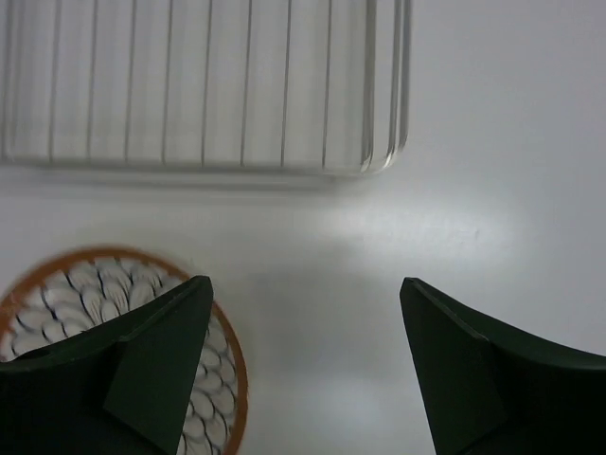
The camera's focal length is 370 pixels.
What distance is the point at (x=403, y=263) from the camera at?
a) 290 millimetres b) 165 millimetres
a) 290 millimetres
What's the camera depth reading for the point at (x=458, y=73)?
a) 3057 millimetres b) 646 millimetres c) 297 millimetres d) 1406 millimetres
c) 297 millimetres
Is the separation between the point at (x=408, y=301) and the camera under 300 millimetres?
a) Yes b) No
a) Yes
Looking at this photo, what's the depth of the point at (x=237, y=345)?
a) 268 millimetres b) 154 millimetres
a) 268 millimetres
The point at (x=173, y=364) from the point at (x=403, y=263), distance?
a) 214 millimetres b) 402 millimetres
a) 214 millimetres
